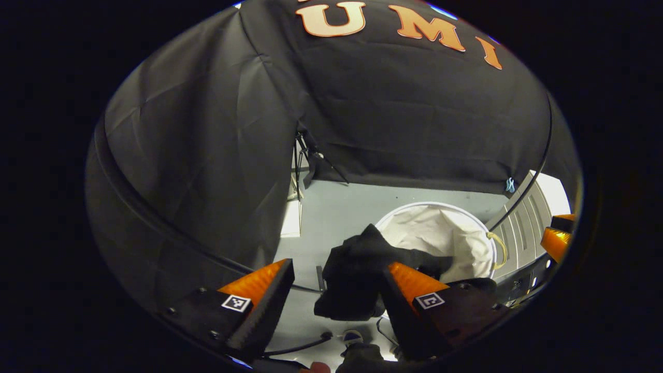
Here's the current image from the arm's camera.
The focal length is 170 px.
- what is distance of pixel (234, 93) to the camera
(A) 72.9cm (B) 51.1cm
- (B)
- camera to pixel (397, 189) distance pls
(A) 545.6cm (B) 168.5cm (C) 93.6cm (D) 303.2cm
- (C)
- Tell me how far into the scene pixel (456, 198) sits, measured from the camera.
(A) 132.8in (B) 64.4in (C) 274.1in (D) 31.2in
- (D)
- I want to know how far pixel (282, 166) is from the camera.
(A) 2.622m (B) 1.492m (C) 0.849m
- (C)
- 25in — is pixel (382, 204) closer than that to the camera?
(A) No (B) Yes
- (A)
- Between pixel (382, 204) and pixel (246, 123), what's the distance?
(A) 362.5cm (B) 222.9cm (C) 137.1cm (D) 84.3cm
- (D)
